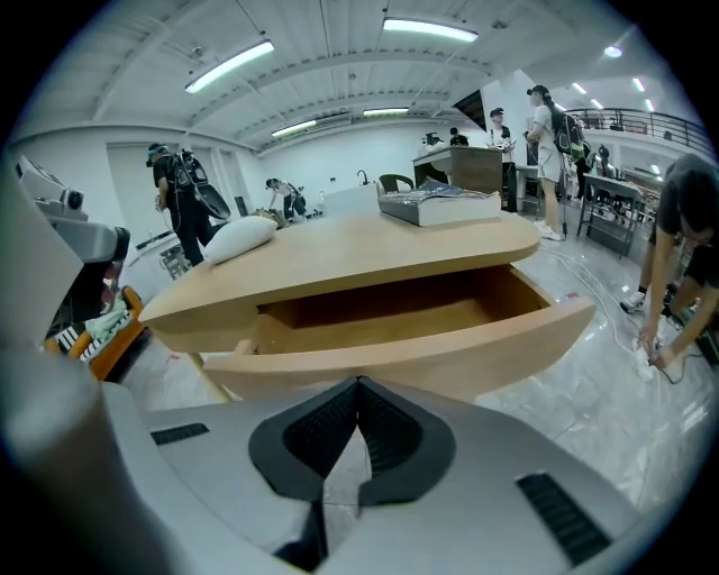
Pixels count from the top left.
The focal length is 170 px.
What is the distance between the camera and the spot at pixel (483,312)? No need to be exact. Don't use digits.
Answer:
nineteen centimetres
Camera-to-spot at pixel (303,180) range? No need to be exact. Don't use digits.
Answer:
four hundred thirty-six centimetres
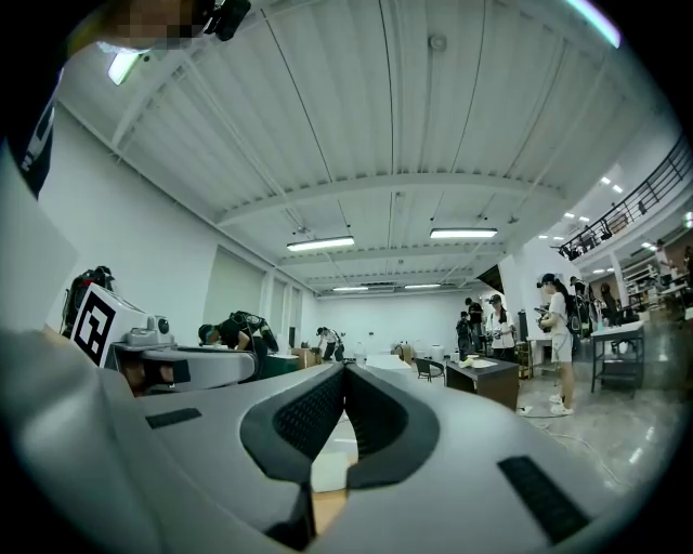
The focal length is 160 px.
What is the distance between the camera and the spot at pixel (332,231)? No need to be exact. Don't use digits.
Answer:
two hundred seventy-nine centimetres
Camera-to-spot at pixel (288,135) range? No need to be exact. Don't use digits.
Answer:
one hundred nineteen centimetres
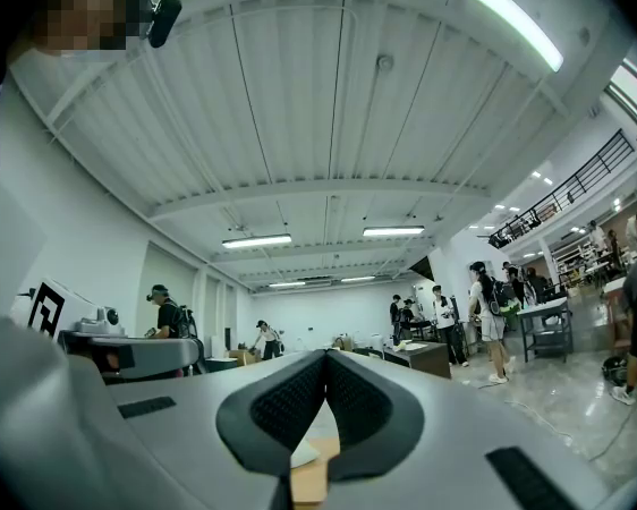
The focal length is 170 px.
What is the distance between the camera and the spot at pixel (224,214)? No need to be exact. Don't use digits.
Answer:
two hundred forty-two centimetres
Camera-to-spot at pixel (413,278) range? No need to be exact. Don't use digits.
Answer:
five hundred nine centimetres
